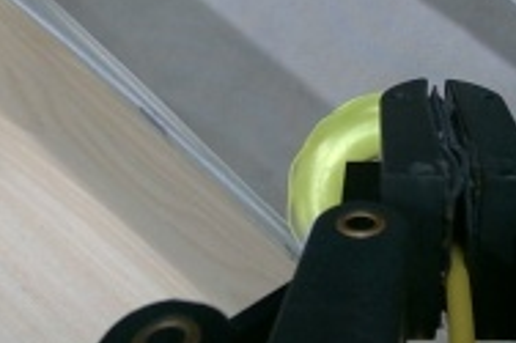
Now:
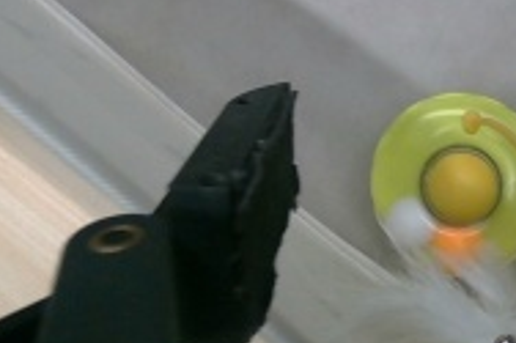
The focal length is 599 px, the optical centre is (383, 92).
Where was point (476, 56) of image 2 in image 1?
hidden
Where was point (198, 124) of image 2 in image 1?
[244, 184]
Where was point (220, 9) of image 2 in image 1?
[267, 100]
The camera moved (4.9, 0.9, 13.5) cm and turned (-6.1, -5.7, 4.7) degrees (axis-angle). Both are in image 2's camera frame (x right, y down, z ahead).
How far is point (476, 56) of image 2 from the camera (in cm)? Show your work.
Same point in image 1: hidden, so can't triangulate
Estimated depth ≈ 34.2 cm
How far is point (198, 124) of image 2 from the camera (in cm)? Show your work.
Same point in image 1: (244, 184)
Lens distortion: small
Without the rotation = (244, 184) rotated by (6.1, 5.7, -4.7) degrees = (312, 127)
Parallax in x = 312 - 198 = 114 px
Pixels from centre = 312 - 383 = -71 px
Depth = (focal length * move right - pixels from centre * move ahead) / parallax = (599 * 4.9 - (-71) * 13.5) / 114 = (2935.1 - (-958.5)) / 114 = 3893.6 / 114 = 34.2 cm
